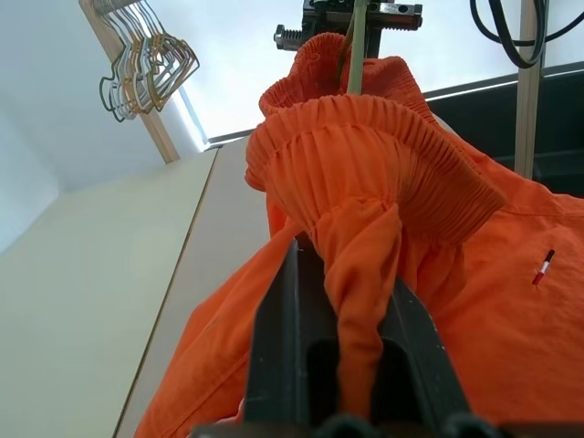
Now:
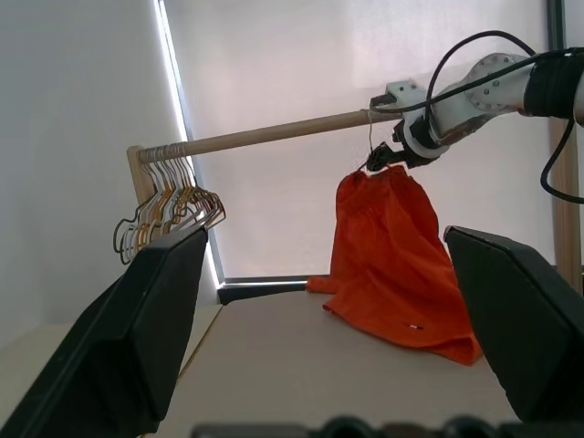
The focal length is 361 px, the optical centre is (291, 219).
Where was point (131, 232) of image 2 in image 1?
[116, 89]
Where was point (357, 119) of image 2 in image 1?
out of view
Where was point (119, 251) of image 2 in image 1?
[111, 109]
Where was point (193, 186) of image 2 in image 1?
[161, 33]
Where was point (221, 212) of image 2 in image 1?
[193, 60]
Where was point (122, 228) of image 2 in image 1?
[106, 87]
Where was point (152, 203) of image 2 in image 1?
[125, 57]
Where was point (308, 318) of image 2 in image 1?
hidden
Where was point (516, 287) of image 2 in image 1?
on the gripper
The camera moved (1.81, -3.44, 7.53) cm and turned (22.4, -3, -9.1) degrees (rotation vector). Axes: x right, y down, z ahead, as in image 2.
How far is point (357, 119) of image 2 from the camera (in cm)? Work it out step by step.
Same point in image 1: out of view, so can't triangulate
Depth by eye ≈ 64.5 cm
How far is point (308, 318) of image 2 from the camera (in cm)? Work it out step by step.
Same point in image 1: hidden, so can't triangulate
Depth by eye ≈ 57.6 cm
